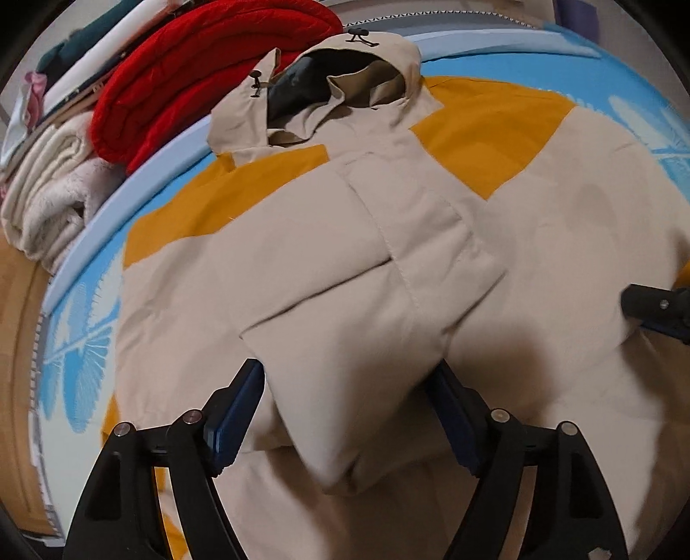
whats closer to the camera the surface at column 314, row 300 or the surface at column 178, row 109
the surface at column 314, row 300
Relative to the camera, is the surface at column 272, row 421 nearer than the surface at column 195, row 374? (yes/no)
yes
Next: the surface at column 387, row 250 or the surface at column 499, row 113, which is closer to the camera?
the surface at column 387, row 250
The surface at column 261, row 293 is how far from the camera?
12.3cm
